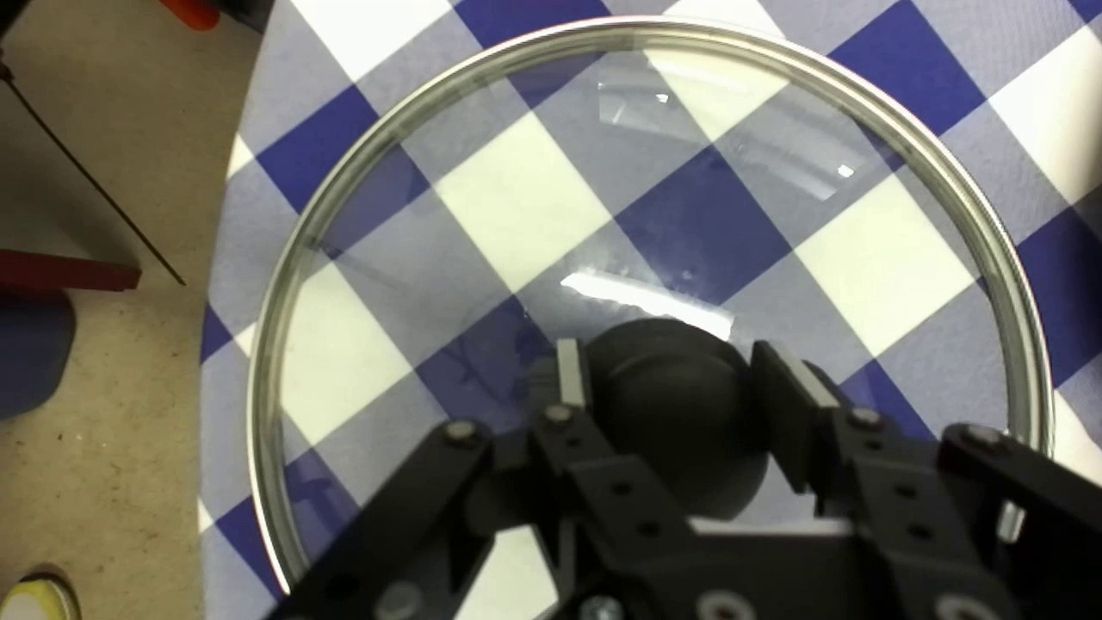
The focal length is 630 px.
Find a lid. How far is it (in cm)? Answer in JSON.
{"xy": [533, 198], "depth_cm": 20.7}
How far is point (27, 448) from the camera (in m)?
0.952
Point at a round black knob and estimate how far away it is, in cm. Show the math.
Position in the image: (676, 412)
Opposite edges: (602, 333), (763, 475)
Apparent span = √((763 − 602)² + (475 − 333)²) = 215 px
Real span ≈ 5.3 cm
Depth = focal length × real span / apparent span = 630 × 5.3 / 215 = 15.5 cm
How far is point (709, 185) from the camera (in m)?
0.207
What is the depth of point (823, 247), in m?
0.208
